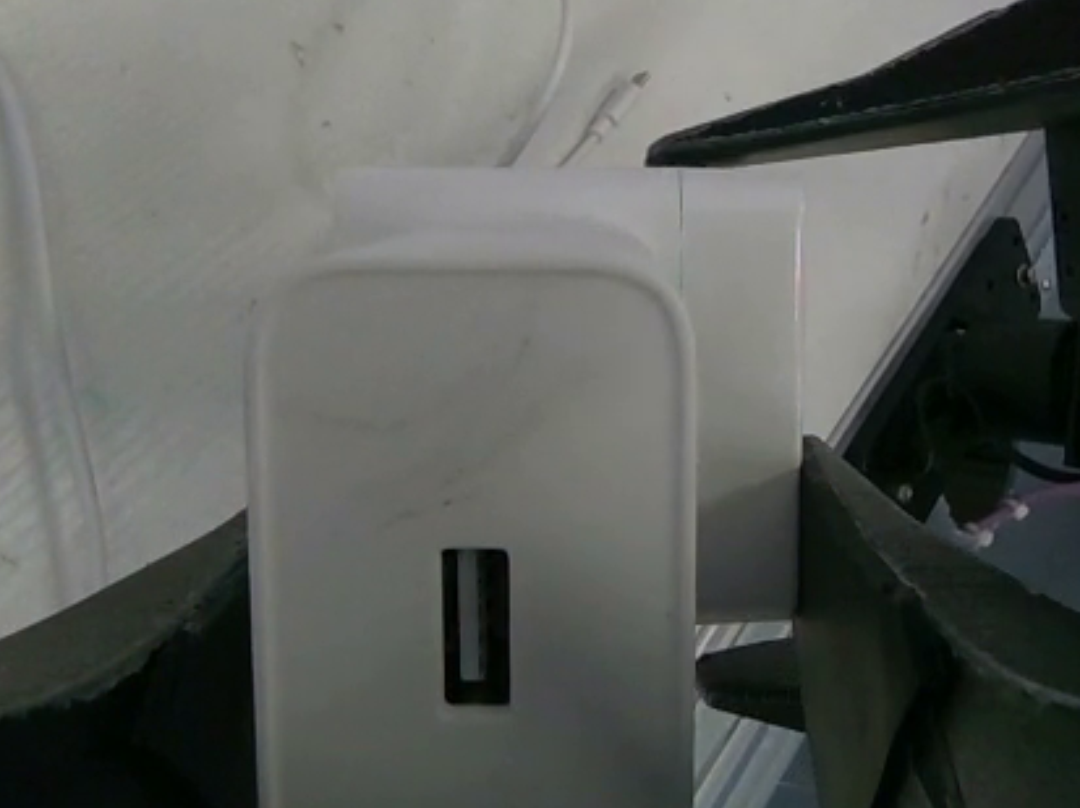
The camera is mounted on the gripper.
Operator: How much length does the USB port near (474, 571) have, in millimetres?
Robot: 13 millimetres, roughly.
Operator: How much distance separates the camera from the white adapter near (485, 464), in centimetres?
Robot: The depth is 7.8 centimetres.
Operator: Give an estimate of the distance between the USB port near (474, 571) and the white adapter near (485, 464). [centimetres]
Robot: I get 0.9 centimetres.
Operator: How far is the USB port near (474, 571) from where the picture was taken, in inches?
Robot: Roughly 3.1 inches from the viewpoint.
